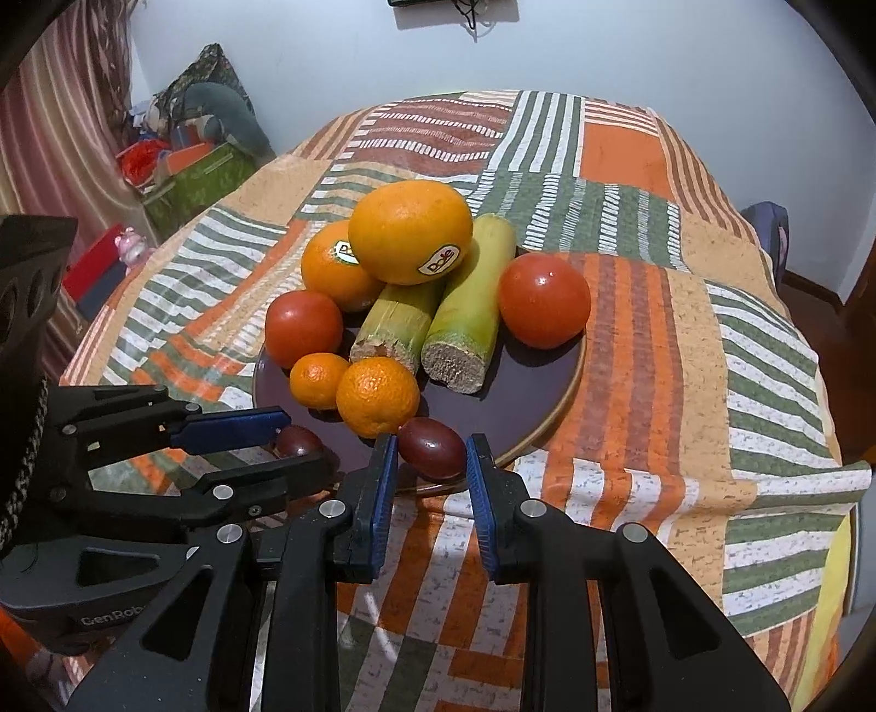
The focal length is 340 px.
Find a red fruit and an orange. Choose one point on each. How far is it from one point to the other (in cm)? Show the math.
Red fruit: pixel (542, 295), depth ≈ 14.2 cm
Orange: pixel (378, 394), depth ≈ 14.1 cm
Difference in the image plane ≈ 8.4 cm
Depth difference = 14.2 - 14.1 = 0.1 cm
Distance = sqrt(difference in the image plane^2 + depth difference^2) = sqrt(8.4^2 + 0.1^2) = 8.4 cm
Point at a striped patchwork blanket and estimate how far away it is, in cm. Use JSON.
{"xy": [695, 429], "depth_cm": 12.8}
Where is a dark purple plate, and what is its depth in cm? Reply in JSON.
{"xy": [527, 389], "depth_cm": 15.4}
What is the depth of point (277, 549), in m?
0.07
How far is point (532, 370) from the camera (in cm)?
16.2
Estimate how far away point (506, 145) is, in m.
0.35
